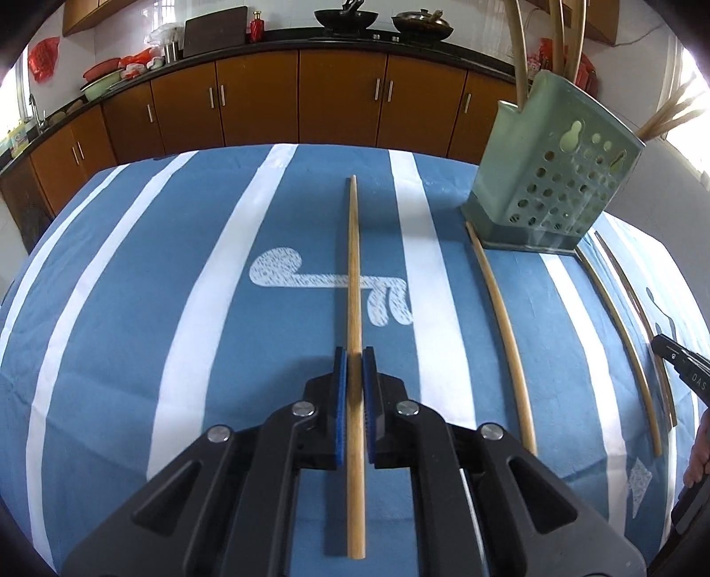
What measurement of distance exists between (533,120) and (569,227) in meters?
0.112

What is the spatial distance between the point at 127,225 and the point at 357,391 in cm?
23.8

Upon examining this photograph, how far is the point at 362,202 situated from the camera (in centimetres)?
20.8

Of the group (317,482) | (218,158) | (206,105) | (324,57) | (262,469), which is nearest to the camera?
(262,469)

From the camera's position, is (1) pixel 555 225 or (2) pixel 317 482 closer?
(2) pixel 317 482

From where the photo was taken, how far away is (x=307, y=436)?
6.7 cm

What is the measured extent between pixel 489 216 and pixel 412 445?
17.1cm

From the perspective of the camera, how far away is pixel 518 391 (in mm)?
118

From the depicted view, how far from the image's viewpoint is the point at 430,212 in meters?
0.210

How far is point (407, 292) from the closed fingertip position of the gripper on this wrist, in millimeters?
52

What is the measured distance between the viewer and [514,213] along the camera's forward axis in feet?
0.543

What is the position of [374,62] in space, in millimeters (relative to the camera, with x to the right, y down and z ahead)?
(85, -943, 837)

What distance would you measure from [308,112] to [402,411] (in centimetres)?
127.0

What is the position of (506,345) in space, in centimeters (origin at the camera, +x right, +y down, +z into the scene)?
(8.7, 3.2, 13.6)

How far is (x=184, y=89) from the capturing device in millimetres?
801

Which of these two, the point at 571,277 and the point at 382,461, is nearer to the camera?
the point at 382,461

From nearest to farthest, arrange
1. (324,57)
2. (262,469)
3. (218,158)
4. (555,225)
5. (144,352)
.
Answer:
(262,469) < (144,352) < (555,225) < (218,158) < (324,57)

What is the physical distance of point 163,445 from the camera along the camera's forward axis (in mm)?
88

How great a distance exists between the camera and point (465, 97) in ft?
3.107

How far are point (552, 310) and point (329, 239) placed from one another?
16.7 cm

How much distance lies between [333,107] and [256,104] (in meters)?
0.345

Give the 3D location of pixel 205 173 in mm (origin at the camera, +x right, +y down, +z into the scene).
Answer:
(-150, -117, 227)

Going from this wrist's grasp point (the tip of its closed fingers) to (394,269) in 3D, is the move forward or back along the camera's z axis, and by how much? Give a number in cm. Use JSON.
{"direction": "forward", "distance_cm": 3.6}

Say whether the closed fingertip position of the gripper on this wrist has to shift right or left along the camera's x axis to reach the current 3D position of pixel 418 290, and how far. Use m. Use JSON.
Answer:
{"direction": "right", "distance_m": 0.038}

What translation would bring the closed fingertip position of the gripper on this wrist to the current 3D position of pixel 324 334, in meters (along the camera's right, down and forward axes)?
(-0.015, -0.012, 0.005)

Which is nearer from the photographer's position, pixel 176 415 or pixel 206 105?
pixel 176 415

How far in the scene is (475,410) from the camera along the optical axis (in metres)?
0.115
